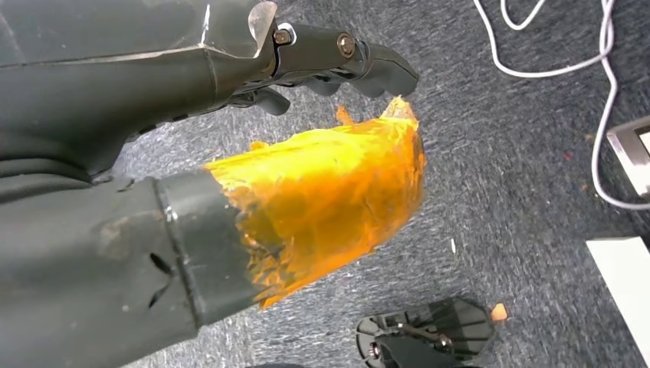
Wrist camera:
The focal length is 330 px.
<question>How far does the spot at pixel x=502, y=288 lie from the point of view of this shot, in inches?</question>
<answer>Around 22.7 inches.</answer>
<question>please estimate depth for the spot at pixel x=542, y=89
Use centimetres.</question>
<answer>Around 58.5 centimetres.</answer>
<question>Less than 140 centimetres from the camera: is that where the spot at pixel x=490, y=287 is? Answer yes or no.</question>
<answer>Yes.</answer>
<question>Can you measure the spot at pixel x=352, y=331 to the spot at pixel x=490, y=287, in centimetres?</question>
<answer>Around 29.3 centimetres.</answer>
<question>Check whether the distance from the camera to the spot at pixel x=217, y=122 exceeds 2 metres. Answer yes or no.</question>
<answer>No.</answer>
